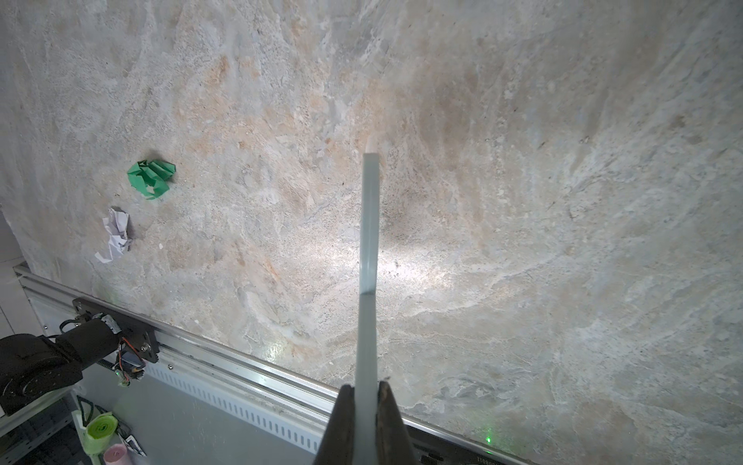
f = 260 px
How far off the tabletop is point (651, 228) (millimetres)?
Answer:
0 mm
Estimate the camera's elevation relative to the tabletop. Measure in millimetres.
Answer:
216 mm
